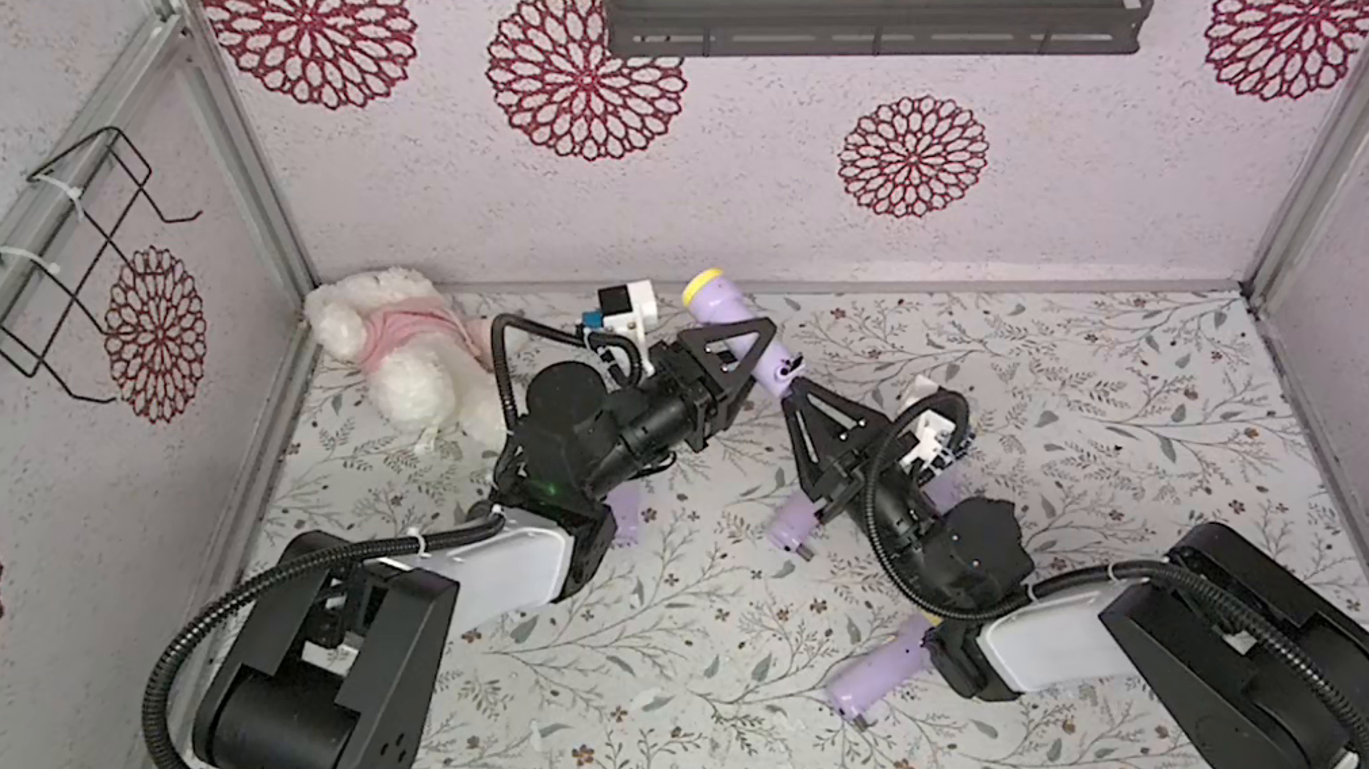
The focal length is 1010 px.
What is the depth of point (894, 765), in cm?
87.2
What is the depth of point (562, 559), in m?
0.69
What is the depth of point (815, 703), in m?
0.91
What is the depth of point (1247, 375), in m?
1.15
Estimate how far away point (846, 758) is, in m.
0.87
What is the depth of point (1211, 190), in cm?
117.3
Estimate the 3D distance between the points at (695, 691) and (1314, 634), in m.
0.54
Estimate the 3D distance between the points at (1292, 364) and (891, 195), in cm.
53.5
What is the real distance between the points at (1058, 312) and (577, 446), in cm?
73.4
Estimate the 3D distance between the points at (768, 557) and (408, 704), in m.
0.54
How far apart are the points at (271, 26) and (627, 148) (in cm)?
37.3
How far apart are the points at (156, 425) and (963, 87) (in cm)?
88.0
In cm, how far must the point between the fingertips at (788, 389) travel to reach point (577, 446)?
19.8
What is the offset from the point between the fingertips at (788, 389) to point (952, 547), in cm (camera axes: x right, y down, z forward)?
10.7, 10.9, -12.7
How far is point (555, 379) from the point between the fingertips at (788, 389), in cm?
20.3
